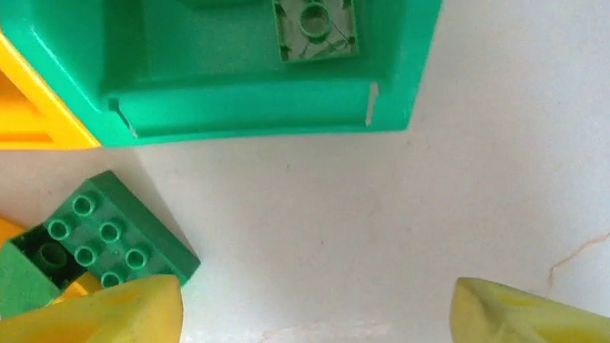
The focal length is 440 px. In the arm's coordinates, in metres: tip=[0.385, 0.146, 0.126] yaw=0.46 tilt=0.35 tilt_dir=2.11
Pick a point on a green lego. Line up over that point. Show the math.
Green lego: pixel (112, 235)
Going straight down, the gripper lands at: (323, 185)
Offset right in the image: about -0.092 m
Offset up in the image: about -0.019 m
Image right, in the arm's axes = (cos(yaw), sin(yaw)) = (cos(0.46), sin(0.46)) = (0.896, 0.444)
Image up, in the arm's axes = (-sin(yaw), cos(yaw)) = (-0.444, 0.896)
Move = offset right * image right + offset up * image up = -0.092 * (0.896, 0.444) + (-0.019) * (-0.444, 0.896) = (-0.074, -0.058) m
Goal = tip + move = (0.385, 0.146) + (-0.074, -0.058) = (0.311, 0.088) m
Distance to move = sqrt((-0.074)^2 + (-0.058)^2) = 0.094 m
Lined up before the move (within 0.02 m)? 0.094 >= 0.02, so no
